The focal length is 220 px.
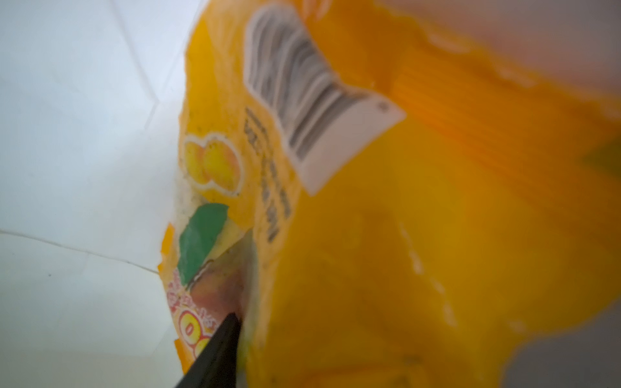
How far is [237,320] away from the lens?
0.09m

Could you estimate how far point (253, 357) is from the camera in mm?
61

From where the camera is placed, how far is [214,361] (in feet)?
0.21

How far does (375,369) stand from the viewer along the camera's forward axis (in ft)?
0.20

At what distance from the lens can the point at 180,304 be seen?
0.383 feet

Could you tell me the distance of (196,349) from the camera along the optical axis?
11.1 centimetres

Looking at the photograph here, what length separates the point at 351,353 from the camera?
5.6 centimetres

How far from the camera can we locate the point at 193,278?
0.341 feet
